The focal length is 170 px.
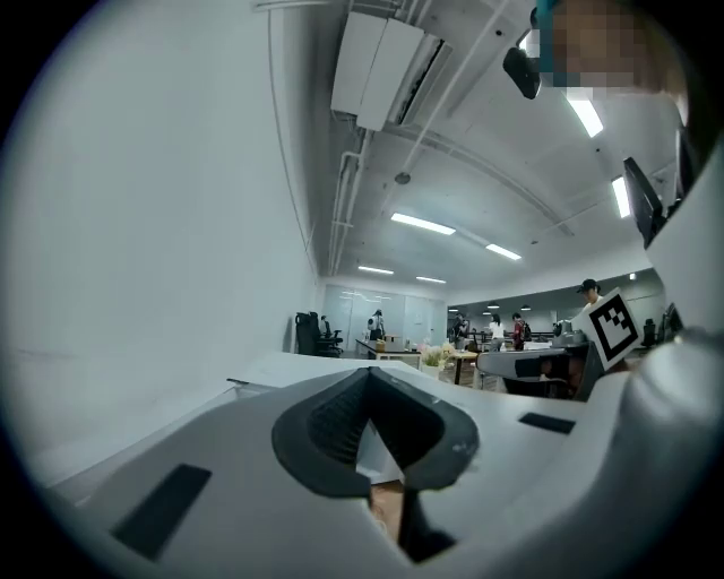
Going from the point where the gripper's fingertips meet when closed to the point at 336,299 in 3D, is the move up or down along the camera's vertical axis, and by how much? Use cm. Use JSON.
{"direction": "down", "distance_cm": 28.3}

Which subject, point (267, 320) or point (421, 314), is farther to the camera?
point (421, 314)

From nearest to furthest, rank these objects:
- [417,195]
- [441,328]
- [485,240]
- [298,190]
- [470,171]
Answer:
[298,190]
[470,171]
[417,195]
[485,240]
[441,328]

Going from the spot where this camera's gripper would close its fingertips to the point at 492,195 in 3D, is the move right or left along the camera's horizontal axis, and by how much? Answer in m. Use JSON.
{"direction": "right", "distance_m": 2.393}

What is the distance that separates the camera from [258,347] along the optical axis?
1109 mm

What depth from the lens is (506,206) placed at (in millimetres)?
2649

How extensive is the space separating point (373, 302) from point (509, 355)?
492.6cm

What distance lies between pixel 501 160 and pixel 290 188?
8.919ft

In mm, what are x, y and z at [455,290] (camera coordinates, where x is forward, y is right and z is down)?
(5323, 3061, 72)

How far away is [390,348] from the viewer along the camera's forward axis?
7.654 feet

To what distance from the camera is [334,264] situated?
4.59 m

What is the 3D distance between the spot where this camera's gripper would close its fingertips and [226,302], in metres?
0.85

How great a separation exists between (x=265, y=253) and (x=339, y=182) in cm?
137.4

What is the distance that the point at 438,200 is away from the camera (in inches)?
118.66

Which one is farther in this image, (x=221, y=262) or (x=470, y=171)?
(x=470, y=171)

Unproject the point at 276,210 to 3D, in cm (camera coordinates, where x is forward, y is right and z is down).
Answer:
(109.3, -63.2, -55.8)

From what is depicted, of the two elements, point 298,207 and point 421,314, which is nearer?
point 298,207

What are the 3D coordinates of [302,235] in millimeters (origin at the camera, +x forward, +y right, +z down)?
(2113, -806, -686)

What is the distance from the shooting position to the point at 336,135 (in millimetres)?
1749

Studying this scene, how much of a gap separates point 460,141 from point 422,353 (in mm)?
2520

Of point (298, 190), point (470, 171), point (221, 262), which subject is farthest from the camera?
point (470, 171)

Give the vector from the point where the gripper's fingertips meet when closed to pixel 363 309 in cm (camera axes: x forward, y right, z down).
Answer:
(490.1, -1.9, 58.1)

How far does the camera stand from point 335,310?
499.6 centimetres

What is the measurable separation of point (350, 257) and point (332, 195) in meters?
2.59

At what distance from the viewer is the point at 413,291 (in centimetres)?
521.7

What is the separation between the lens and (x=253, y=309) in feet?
3.24

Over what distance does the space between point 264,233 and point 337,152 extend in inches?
75.34
